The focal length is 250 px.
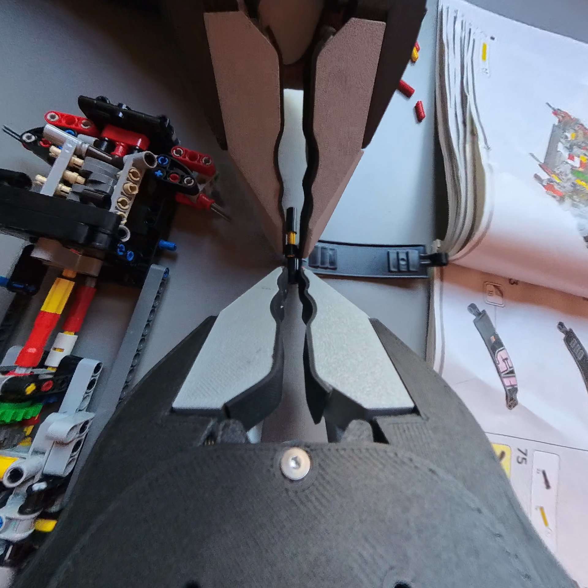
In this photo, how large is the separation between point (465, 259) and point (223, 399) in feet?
0.526

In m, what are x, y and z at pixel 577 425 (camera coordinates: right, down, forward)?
(0.181, 0.084, 0.158)

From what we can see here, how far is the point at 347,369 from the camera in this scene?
75mm

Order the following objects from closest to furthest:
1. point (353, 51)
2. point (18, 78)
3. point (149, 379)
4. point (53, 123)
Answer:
point (149, 379)
point (353, 51)
point (53, 123)
point (18, 78)

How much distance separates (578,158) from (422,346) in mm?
187

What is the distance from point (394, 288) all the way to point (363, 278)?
23 mm

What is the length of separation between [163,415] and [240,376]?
2.1cm

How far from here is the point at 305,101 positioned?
0.105 meters

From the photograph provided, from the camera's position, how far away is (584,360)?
16.9 centimetres

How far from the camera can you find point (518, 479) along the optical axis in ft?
0.482

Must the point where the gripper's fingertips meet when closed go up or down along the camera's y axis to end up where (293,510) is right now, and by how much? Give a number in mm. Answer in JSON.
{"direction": "down", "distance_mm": 52}

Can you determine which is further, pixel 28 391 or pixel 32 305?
pixel 32 305

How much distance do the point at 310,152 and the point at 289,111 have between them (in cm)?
9.2

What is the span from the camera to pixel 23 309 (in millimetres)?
132

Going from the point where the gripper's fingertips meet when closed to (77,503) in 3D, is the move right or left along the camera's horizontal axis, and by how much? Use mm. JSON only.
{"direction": "left", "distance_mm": 41}

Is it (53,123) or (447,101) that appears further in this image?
(447,101)

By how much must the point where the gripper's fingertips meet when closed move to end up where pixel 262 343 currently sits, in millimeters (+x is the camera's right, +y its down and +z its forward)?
(-10, 31, -69)

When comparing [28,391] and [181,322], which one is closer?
[28,391]

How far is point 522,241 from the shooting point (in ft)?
0.471

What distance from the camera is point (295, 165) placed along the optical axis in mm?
176

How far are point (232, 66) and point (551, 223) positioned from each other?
0.187 meters

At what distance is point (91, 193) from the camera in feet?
0.332

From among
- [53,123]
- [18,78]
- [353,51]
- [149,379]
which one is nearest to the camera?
[149,379]

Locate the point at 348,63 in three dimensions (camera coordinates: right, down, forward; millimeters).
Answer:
(21, -88, 95)

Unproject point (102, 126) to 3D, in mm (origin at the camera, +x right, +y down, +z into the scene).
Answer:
(-106, -92, 136)

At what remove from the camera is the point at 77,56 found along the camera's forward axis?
0.169 metres

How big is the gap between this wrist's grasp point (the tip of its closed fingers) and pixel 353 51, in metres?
0.100
